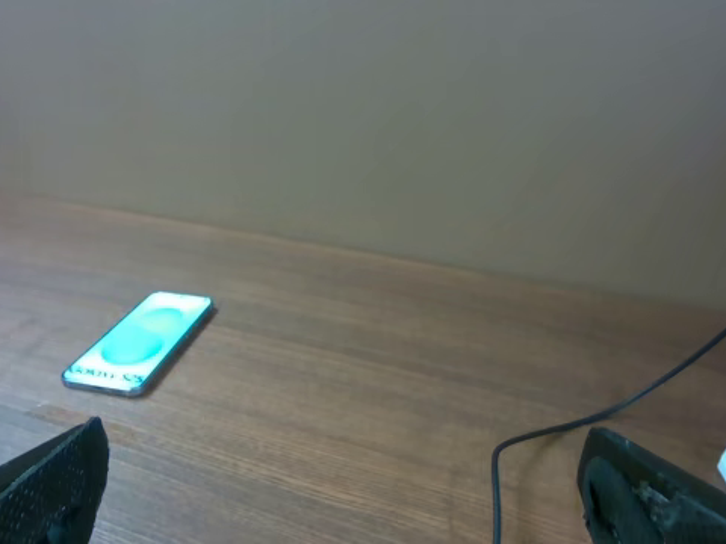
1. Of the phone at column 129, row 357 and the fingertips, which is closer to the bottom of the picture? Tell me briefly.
The fingertips are nearer the bottom of the picture than the phone at column 129, row 357.
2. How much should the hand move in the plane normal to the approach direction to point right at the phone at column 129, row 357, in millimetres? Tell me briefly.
Shift 178 mm left and 160 mm down.
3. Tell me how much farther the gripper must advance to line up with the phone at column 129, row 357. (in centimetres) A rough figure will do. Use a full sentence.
Moving straight along its axis, the tool tip reaches the level of the phone at column 129, row 357 after 26 cm.
